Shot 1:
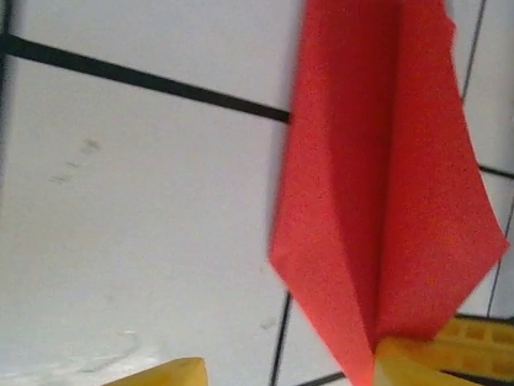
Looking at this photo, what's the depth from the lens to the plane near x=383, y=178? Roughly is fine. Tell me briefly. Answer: Depth: 19 cm.
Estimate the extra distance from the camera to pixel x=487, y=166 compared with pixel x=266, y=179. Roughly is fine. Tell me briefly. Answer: 11 cm more distance.
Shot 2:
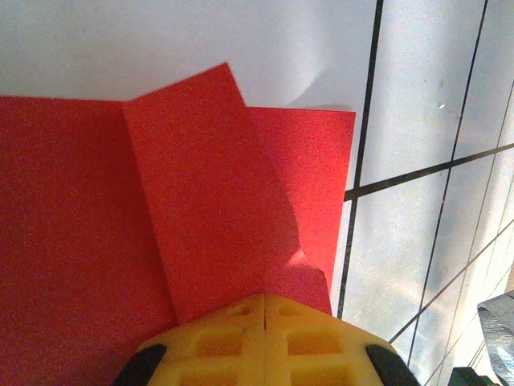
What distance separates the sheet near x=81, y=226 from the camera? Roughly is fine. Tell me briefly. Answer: Somewhere near 6 cm.
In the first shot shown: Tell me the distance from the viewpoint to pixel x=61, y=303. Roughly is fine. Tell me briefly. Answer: That's 12 cm.
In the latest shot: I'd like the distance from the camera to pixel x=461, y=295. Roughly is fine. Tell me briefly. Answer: Somewhere near 29 cm.
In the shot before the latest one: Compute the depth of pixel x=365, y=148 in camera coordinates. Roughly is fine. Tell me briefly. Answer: Around 18 cm.
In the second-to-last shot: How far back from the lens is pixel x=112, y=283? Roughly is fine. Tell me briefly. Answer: Close to 13 cm.
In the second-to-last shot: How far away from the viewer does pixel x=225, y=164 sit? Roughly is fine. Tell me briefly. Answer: 14 cm from the camera.
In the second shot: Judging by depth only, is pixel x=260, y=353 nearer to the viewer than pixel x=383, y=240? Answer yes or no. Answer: yes
